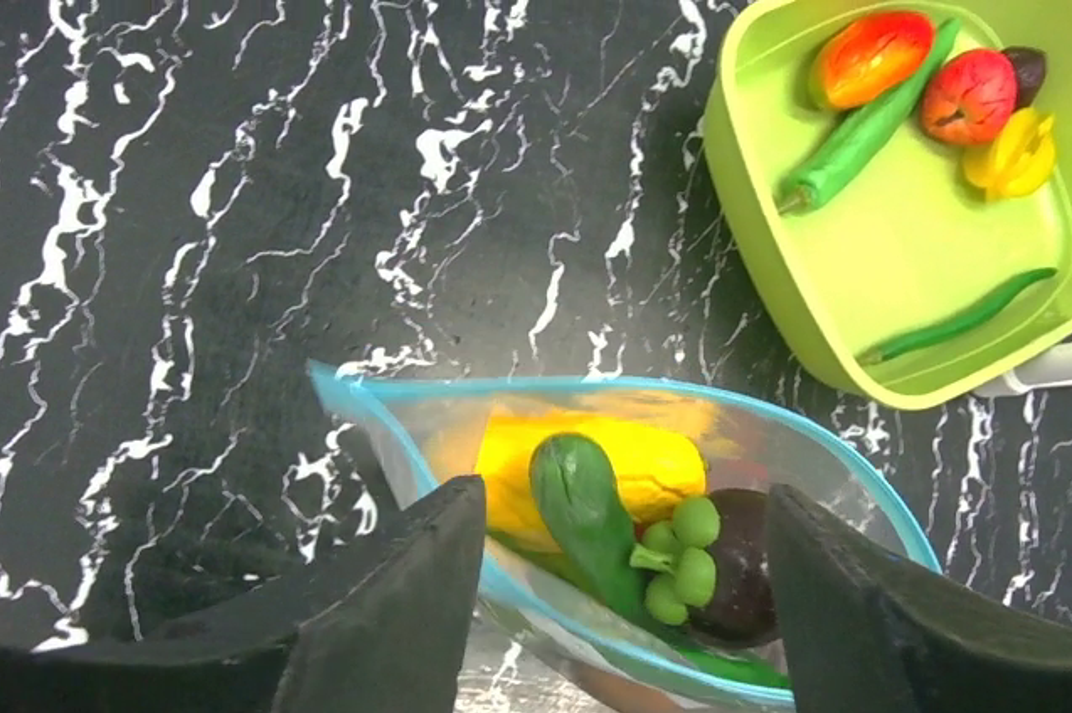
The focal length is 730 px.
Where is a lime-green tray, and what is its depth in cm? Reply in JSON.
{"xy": [867, 268], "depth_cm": 54.5}
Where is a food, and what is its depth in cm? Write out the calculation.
Pixel: (970, 96)
Edges: (969, 51), (969, 143)
Apparent span = 143 - 51 = 92 px
True span ~ 6.5 cm
Depth = focal length * true span / apparent span = 730 * 6.5 / 92 = 51.6 cm
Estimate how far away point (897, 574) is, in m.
0.096
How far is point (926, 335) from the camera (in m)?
0.543
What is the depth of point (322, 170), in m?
0.414
